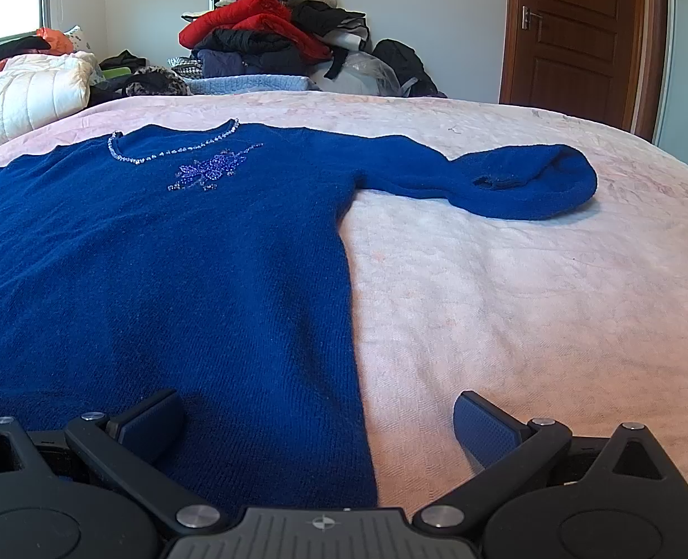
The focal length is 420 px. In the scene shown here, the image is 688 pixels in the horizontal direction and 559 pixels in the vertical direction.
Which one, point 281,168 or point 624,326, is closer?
point 624,326

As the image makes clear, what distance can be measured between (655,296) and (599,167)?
0.32 meters

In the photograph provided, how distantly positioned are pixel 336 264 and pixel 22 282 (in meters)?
0.18

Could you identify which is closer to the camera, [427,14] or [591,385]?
[591,385]

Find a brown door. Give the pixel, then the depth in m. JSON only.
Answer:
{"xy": [578, 19], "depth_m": 1.684}

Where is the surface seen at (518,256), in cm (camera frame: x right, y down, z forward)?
(10.5, -1.4, 23.5)

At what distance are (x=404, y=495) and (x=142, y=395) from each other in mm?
98

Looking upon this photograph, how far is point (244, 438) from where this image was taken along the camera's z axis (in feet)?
0.41

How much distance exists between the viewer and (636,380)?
0.15 m

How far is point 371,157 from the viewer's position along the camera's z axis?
0.35 m

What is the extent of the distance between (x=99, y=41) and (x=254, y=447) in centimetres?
314.1

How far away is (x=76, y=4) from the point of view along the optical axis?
184.2cm

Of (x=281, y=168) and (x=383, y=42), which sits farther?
(x=383, y=42)

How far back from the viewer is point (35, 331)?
15.6 cm

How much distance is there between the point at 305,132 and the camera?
1.401ft

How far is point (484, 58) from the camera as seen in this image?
197.4 cm

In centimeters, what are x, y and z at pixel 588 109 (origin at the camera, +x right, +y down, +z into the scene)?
(141.1, -98.2, 194.5)

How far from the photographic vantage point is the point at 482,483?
65 millimetres
